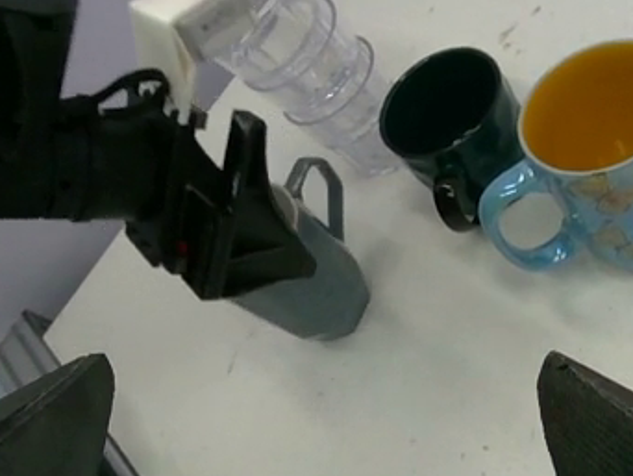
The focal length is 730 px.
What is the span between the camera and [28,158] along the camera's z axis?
337 millimetres

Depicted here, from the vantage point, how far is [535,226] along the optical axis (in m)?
0.490

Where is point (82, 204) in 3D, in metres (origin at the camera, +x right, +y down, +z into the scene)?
(-0.117, -0.016, 0.366)

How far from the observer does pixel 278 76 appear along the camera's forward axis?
0.499 metres

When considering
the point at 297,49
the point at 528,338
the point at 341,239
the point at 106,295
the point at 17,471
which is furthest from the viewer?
the point at 106,295

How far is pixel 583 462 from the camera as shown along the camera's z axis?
0.119 metres

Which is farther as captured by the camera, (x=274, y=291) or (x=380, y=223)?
(x=380, y=223)

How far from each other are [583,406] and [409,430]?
366mm

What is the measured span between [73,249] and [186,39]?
51.6cm

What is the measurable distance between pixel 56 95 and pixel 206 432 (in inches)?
13.08

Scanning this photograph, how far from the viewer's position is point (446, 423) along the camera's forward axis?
1.502 feet

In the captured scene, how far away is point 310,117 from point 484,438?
0.254 metres

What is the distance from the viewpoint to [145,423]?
618 millimetres

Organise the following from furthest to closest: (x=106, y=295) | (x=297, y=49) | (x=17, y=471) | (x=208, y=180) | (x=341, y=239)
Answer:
(x=106, y=295), (x=341, y=239), (x=297, y=49), (x=208, y=180), (x=17, y=471)

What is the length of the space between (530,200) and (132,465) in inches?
15.12

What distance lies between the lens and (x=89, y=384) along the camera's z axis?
13.3 centimetres

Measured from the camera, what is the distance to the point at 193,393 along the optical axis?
0.603 meters

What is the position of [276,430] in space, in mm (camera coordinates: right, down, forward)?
(-29, 142, 534)

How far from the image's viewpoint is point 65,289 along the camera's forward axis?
2.704 feet

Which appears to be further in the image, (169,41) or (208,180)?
(208,180)

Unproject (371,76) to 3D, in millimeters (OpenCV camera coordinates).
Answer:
(39, -116, 529)

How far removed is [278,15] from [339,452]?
0.295 meters

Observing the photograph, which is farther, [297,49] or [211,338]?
[211,338]
